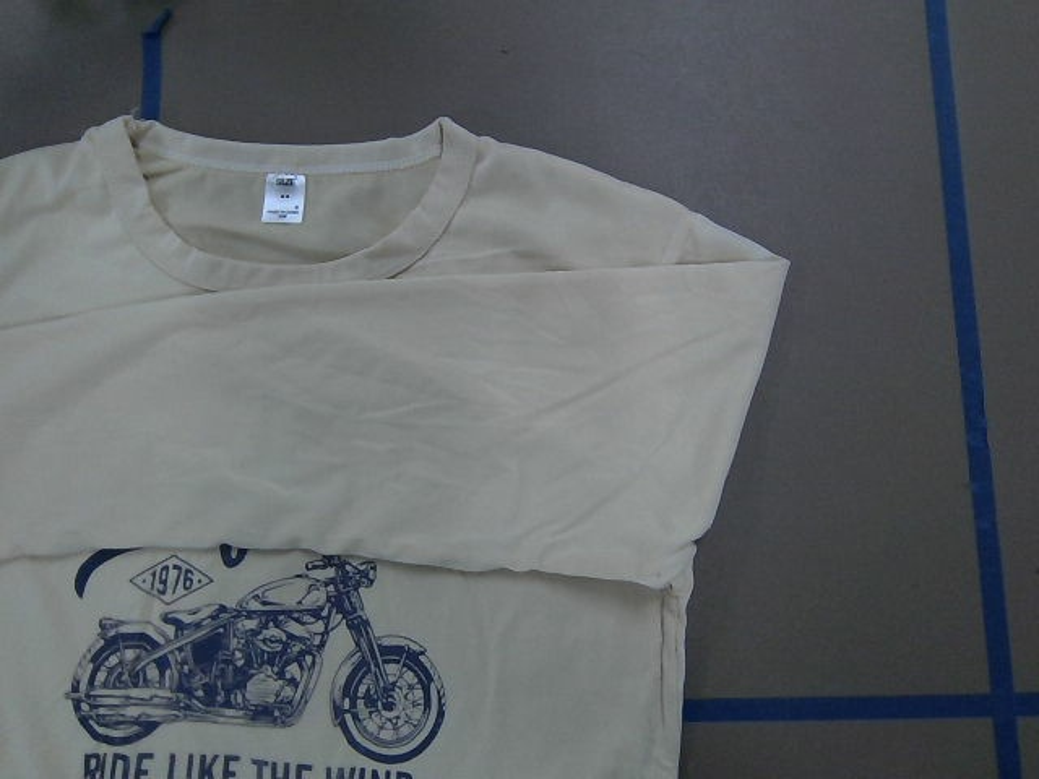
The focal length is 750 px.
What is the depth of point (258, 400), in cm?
36.6
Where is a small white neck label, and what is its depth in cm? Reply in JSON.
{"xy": [286, 187], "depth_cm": 38.0}
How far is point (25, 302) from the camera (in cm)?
38.0
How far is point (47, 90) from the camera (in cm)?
39.6
